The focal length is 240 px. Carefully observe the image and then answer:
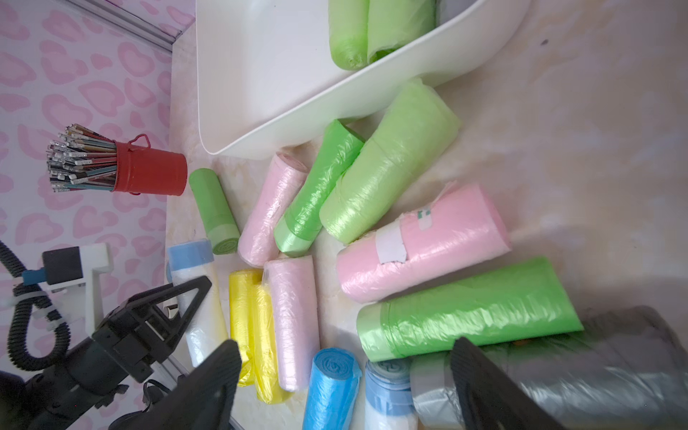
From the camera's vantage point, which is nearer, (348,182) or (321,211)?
(348,182)

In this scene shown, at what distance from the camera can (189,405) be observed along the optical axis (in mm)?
67

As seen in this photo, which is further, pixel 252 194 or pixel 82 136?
pixel 82 136

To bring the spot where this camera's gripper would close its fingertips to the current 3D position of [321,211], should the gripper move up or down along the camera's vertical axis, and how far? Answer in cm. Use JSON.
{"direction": "up", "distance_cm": 5.4}

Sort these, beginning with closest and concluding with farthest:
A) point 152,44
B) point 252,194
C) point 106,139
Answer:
point 252,194
point 106,139
point 152,44

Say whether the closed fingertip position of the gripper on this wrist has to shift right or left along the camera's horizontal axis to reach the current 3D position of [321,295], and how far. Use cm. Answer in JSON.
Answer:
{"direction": "left", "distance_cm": 2.3}

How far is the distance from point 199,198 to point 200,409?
392 mm

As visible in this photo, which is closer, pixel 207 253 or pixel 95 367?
pixel 95 367

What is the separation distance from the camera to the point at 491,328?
0.502ft

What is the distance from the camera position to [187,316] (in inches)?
10.99

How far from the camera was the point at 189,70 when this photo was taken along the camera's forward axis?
1.767 feet

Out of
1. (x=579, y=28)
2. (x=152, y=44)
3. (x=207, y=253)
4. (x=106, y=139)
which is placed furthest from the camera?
(x=152, y=44)

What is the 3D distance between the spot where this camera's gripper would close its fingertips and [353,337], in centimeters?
18.3

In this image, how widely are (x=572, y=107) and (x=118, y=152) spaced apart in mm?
633

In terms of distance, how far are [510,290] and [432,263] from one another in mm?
47

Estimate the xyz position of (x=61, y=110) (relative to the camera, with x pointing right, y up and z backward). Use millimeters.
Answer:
(-603, 212, -520)

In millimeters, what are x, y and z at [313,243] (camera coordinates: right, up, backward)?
(-34, -32, -301)

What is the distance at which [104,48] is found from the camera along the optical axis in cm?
56.4

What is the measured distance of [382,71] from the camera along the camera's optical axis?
0.548 feet

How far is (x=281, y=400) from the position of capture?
28.6cm

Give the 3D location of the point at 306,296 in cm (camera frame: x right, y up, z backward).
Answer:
(-3.8, -8.4, -27.0)

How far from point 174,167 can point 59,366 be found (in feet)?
1.257

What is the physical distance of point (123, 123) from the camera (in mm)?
598

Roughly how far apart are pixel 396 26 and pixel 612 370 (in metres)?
0.232

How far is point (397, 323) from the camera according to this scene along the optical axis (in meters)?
0.191

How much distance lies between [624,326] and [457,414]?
0.106 metres

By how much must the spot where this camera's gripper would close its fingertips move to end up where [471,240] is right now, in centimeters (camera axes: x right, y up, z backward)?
(8.3, 3.6, -5.9)
